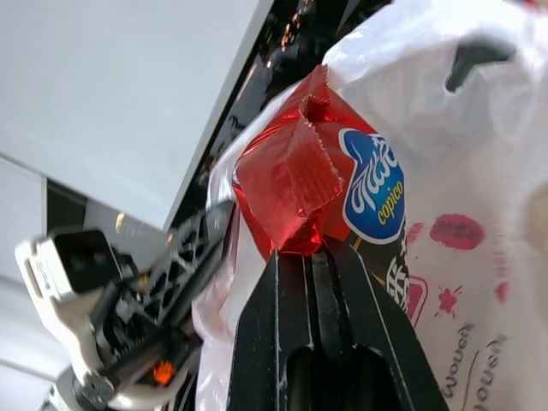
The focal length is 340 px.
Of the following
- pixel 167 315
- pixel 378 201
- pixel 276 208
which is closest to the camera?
pixel 276 208

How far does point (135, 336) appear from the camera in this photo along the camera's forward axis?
16.8 centimetres

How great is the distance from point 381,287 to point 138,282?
0.470 ft

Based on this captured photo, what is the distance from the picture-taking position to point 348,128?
123mm

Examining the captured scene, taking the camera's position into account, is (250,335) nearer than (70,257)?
Yes

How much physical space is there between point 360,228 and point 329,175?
42 millimetres

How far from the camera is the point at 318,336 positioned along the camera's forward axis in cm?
6.3

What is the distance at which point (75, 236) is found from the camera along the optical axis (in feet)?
0.641

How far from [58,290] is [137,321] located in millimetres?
48

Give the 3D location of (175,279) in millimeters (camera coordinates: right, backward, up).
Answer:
(-47, -169, -37)

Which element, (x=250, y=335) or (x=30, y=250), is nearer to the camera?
(x=250, y=335)

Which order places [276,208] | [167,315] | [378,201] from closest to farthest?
[276,208] → [378,201] → [167,315]

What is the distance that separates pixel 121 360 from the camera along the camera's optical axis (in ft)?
0.512

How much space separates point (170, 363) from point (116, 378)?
0.030 metres

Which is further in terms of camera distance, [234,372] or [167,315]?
[167,315]

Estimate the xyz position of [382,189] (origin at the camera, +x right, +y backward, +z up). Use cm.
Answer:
(4.1, -12.3, 0.6)

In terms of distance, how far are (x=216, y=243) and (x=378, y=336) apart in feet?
0.370

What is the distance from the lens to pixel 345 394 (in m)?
0.061

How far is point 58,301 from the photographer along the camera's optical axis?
0.176 metres

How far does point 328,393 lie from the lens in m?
0.062

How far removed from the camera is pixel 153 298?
0.558 ft

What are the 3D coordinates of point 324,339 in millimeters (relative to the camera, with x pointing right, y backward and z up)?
(10, -63, -25)
